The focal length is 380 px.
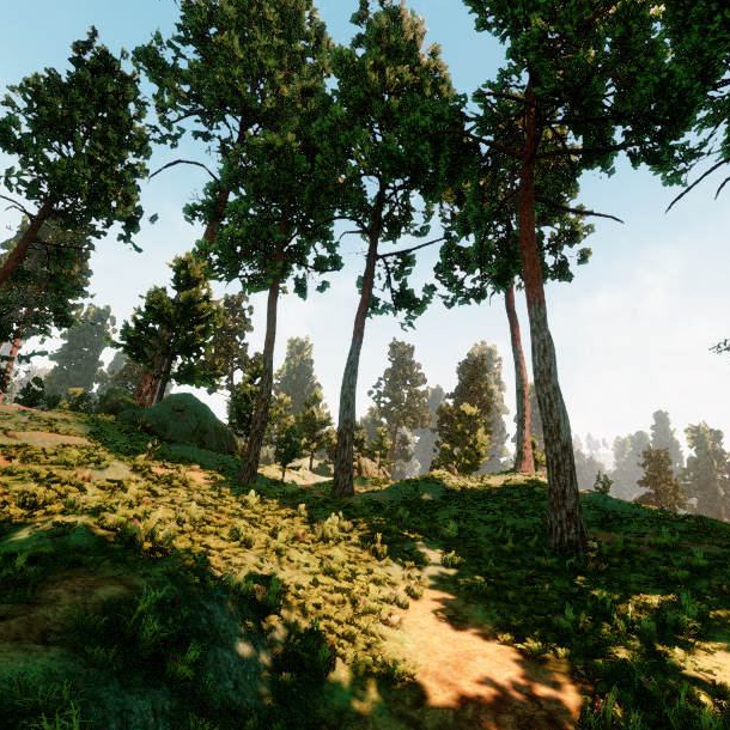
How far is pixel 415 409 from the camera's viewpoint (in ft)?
237

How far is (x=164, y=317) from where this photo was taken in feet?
89.1

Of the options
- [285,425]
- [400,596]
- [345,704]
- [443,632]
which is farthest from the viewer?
[285,425]

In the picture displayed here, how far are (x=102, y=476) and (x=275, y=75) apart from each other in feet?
123

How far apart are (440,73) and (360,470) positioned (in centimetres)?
4261

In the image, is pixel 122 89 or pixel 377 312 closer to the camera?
pixel 377 312

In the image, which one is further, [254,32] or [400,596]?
[254,32]

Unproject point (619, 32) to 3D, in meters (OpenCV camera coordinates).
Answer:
(7.45, -9.72, 11.27)

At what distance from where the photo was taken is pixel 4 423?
1529 cm

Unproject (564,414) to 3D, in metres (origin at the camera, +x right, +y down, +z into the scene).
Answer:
(5.87, 1.47, 11.32)

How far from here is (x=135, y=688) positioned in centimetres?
333

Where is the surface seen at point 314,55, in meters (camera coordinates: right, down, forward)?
(-5.92, -35.90, 44.45)

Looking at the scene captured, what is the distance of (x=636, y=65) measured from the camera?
12.9 meters

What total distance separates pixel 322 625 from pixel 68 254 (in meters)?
33.1

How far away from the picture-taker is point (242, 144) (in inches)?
1640

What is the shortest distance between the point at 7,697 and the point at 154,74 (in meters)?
46.3

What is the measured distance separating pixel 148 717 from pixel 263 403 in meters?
14.5

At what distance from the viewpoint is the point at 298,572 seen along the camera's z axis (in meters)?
7.47

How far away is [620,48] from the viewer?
1205 centimetres

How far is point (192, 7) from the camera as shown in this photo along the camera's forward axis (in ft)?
121

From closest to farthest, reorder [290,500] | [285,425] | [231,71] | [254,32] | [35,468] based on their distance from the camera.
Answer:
[35,468] → [290,500] → [231,71] → [254,32] → [285,425]

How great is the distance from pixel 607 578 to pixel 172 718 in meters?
9.05

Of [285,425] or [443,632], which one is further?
[285,425]
